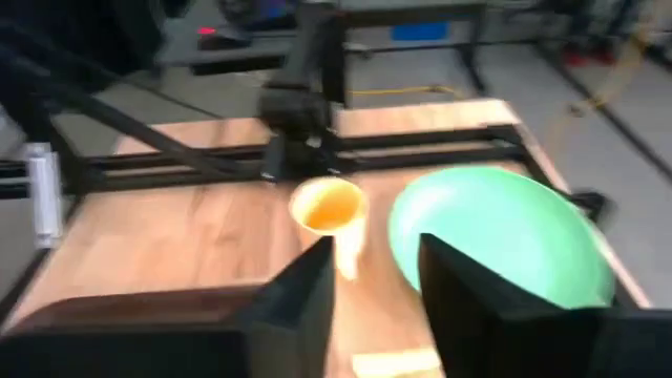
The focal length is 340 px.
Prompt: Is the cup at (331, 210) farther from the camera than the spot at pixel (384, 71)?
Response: No.

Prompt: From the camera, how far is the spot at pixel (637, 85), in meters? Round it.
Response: 2.24 meters.

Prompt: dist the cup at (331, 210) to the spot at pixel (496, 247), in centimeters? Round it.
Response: 22 centimeters.

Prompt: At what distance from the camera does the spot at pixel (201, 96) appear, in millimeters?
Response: 2294 millimeters.

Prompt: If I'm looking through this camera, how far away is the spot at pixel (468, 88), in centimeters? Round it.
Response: 226 centimeters.

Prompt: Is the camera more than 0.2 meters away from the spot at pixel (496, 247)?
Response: Yes.

